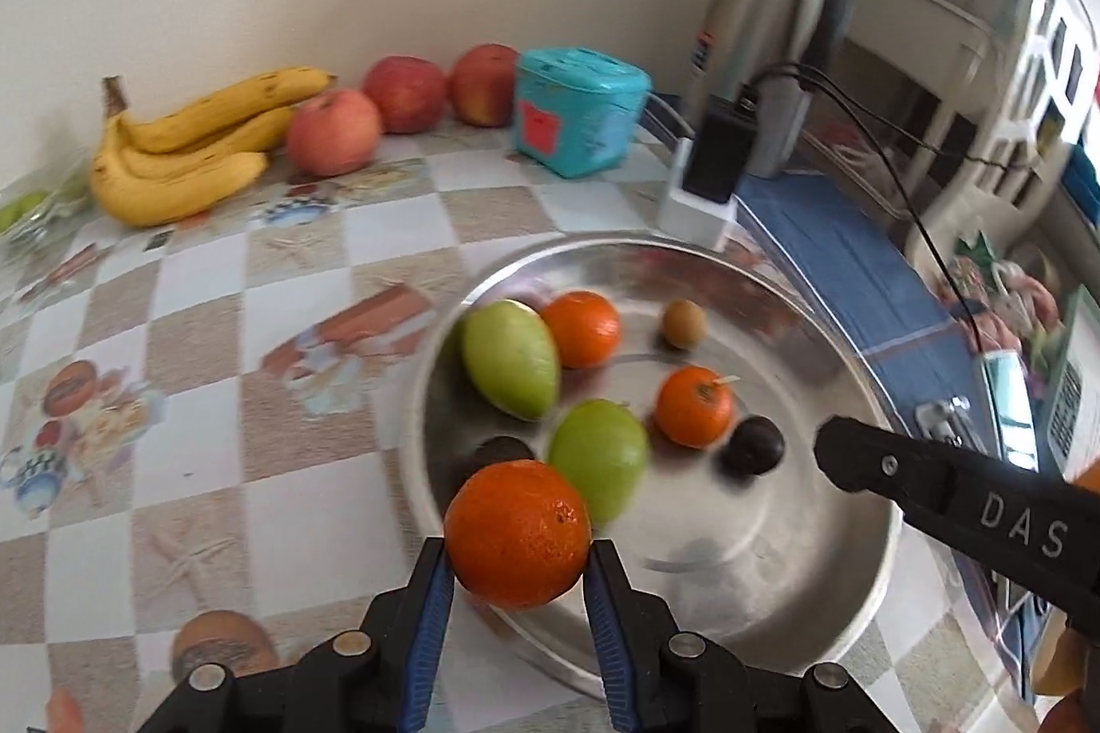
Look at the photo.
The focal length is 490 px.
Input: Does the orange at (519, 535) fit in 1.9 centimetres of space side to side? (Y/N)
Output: N
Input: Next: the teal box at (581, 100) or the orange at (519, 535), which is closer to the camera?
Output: orange
